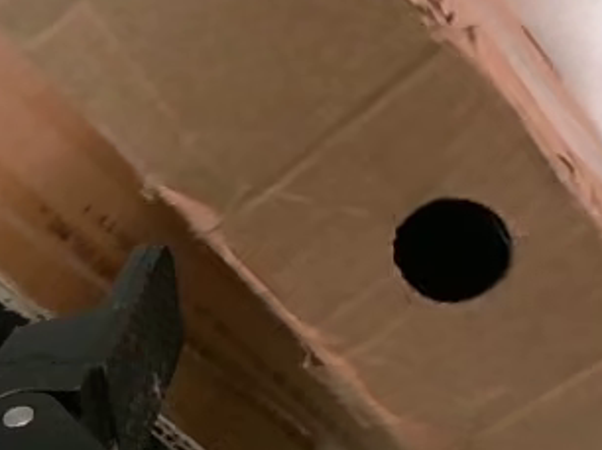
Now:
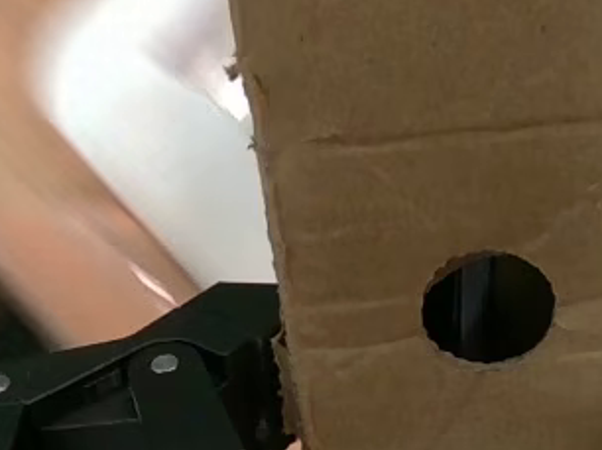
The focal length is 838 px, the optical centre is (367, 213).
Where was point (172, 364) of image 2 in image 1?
on the gripper
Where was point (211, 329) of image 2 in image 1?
on the gripper
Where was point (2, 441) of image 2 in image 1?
on the gripper
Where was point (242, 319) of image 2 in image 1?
on the gripper
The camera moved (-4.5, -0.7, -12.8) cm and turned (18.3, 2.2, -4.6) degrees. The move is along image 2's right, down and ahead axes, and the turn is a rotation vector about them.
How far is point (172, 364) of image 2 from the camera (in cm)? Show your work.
Match in image 1: it moves with the camera, so can't triangulate
Depth ≈ 11.6 cm
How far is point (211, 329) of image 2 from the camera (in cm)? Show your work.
Match in image 1: it moves with the camera, so can't triangulate
Depth ≈ 12.9 cm
